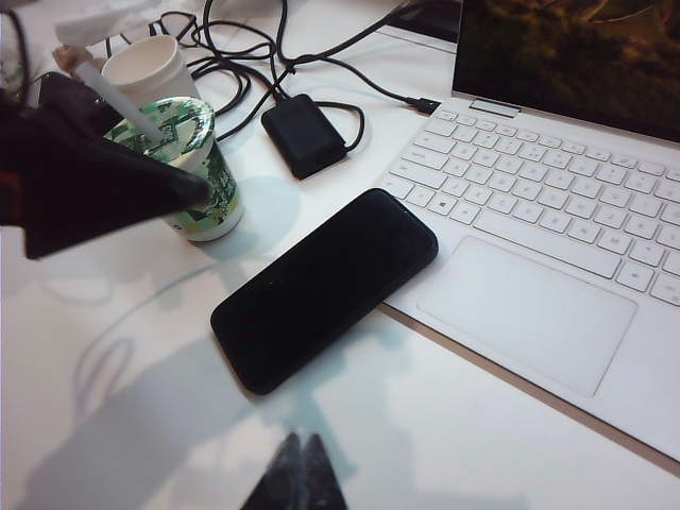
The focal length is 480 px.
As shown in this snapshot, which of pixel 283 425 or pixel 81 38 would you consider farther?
pixel 81 38

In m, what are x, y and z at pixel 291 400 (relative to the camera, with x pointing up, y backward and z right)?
(-0.094, -0.310, -0.035)

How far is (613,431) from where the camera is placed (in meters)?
0.26

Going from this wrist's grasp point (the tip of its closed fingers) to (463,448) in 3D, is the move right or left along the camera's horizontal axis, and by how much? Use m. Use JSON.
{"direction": "right", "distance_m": 0.074}

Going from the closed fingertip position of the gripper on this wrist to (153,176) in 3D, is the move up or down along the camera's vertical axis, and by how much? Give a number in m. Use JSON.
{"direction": "up", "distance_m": 0.074}

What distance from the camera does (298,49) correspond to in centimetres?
56.5

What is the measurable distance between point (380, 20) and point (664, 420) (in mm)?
456

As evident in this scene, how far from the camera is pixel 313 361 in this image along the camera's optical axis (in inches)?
12.68

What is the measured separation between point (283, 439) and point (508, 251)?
0.19 m

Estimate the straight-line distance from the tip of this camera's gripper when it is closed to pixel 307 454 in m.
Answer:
0.21

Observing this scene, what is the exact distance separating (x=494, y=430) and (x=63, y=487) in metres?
0.27

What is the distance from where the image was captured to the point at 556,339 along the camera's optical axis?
288mm

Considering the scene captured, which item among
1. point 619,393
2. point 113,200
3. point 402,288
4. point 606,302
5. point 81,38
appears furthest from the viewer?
point 81,38

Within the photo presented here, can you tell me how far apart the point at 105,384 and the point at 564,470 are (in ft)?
1.00

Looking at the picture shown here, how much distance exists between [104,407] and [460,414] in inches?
9.57

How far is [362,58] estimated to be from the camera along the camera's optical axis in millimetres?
521

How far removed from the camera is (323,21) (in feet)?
1.94

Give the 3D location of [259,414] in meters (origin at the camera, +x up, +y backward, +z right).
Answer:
(-0.103, -0.310, -0.055)

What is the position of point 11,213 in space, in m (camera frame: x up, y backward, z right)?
(0.016, -0.194, -0.134)

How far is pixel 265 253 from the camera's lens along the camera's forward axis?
0.39 meters

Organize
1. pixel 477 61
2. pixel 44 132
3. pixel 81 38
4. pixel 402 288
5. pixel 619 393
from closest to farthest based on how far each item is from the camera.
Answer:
1. pixel 44 132
2. pixel 619 393
3. pixel 402 288
4. pixel 477 61
5. pixel 81 38

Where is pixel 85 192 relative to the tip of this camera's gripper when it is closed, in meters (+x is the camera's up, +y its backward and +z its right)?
(0.064, -0.117, -0.105)

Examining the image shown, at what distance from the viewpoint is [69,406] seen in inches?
13.68

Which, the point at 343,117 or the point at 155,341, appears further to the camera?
the point at 343,117

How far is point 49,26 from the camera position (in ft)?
2.59

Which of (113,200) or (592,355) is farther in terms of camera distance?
(592,355)

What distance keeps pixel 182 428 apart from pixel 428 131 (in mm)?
303
